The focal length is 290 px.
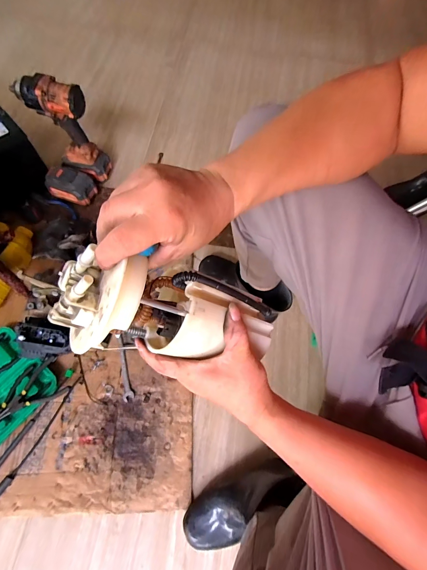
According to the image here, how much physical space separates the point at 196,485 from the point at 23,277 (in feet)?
1.985

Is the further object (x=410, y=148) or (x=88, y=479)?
(x=88, y=479)

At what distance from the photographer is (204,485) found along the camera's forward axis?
0.620 meters

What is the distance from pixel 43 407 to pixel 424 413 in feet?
2.394

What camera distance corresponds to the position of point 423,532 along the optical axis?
0.245 m

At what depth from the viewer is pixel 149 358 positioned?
317 millimetres

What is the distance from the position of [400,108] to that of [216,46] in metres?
1.309

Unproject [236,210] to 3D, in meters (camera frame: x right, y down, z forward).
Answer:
(0.022, -0.071, 0.278)

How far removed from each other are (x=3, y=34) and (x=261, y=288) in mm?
1452

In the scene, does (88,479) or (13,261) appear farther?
(13,261)

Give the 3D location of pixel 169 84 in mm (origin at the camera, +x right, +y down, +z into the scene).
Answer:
(-167, -764, 1121)

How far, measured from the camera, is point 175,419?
26.54 inches

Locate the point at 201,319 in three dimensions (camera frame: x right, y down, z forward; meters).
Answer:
(-0.012, 0.034, 0.289)

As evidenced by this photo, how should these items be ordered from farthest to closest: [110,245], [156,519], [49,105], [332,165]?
1. [49,105]
2. [156,519]
3. [332,165]
4. [110,245]

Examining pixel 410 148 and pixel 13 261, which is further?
pixel 13 261

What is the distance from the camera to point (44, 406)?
0.676 meters

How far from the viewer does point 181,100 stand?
1158mm

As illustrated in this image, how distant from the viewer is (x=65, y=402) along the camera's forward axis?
26.84 inches

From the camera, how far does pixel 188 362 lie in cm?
31.0

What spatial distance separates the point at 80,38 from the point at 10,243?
3.409ft

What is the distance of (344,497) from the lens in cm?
28.2

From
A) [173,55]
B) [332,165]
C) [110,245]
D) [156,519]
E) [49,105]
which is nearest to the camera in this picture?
[110,245]

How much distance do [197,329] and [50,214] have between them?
820 millimetres
